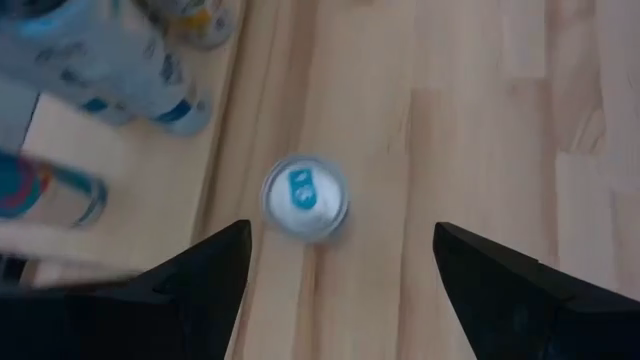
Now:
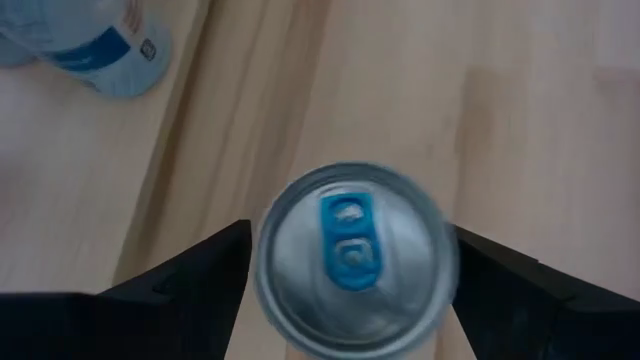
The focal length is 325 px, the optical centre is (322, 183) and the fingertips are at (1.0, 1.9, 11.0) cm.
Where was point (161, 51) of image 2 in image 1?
[207, 104]
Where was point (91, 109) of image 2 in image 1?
[167, 144]
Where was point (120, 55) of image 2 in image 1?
[186, 112]
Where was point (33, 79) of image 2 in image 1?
[131, 131]
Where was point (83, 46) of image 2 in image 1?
[169, 111]
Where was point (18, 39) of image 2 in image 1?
[138, 111]
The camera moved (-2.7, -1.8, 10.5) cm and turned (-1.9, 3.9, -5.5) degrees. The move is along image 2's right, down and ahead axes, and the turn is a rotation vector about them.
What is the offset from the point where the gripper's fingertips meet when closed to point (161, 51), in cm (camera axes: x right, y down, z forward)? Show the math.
Same point in image 1: (207, 104)
Lens distortion: small
With the camera's turn undone = (207, 104) rotated by (1.9, -3.9, 5.5) degrees = (189, 78)
Disparity in x = 189 − 161 = 28 px
Pixels from centre = 189 − 322 = -133 px
Depth = (focal length × move right − pixels from centre × move ahead) / disparity = (325 × (-2.7) − (-133) × 10.5) / 28 = (-877.5 − (-1396.5)) / 28 = 519 / 28 = 18.5 cm
Right of the camera = (x − centre x) × depth / focal length = (161 − 322) × 18.5 / 325 = -9.2 cm
Down from the camera = (y − centre y) × depth / focal length = (51 − 183) × 18.5 / 325 = -7.5 cm
From the fingertips = (right, down, depth) − fingertips = (-9.2, -7.5, 18.5) − (1.0, 1.9, 11.0) = (-10.2, -9.4, 7.5) cm
Between the fingers? no
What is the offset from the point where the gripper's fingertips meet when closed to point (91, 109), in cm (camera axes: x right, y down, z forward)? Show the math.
Same point in image 1: (167, 144)
Lens distortion: small
With the camera's turn undone = (167, 144) rotated by (1.9, -3.9, 5.5) degrees = (143, 115)
Disparity in x = 143 − 91 = 52 px
Pixels from centre = 143 − 322 = -179 px
Depth = (focal length × move right − pixels from centre × move ahead) / disparity = (325 × (-2.7) − (-179) × 10.5) / 52 = (-877.5 − (-1879.5)) / 52 = 1002 / 52 = 19.3 cm
Right of the camera ≈ -13.9 cm
Down from the camera ≈ -4.4 cm
From the fingertips = (right, down, depth) − fingertips = (-13.9, -4.4, 19.3) − (1.0, 1.9, 11.0) = (-14.9, -6.3, 8.3) cm
Between the fingers? no
